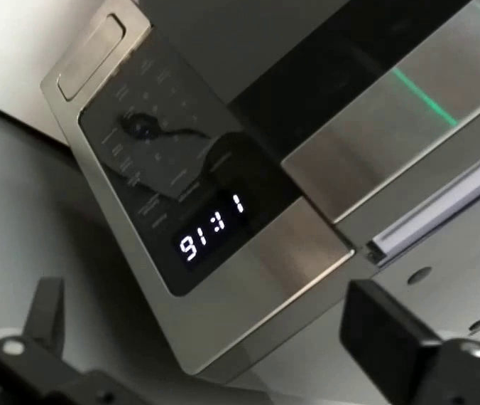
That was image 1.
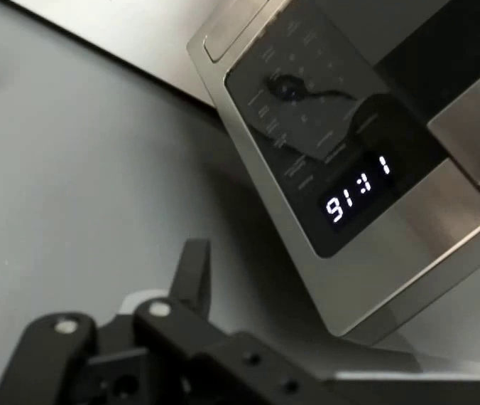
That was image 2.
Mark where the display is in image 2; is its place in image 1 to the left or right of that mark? left
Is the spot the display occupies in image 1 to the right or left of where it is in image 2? left
